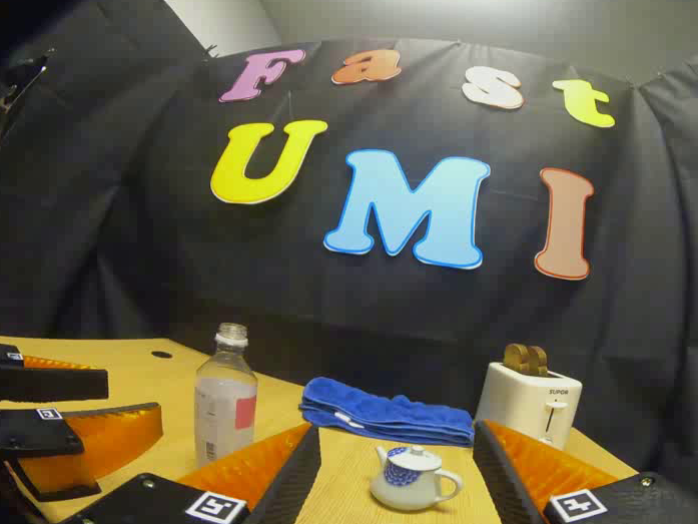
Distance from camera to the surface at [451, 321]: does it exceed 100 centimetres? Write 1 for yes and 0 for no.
0
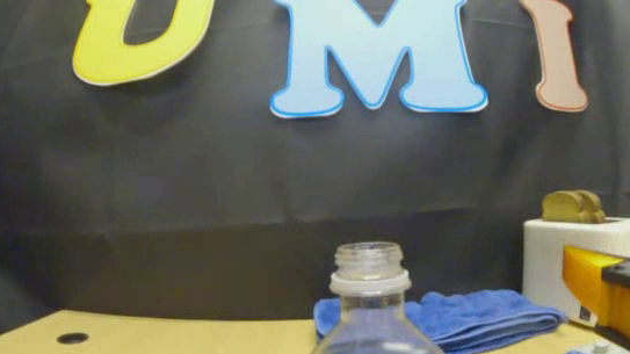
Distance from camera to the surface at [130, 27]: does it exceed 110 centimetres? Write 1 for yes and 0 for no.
0
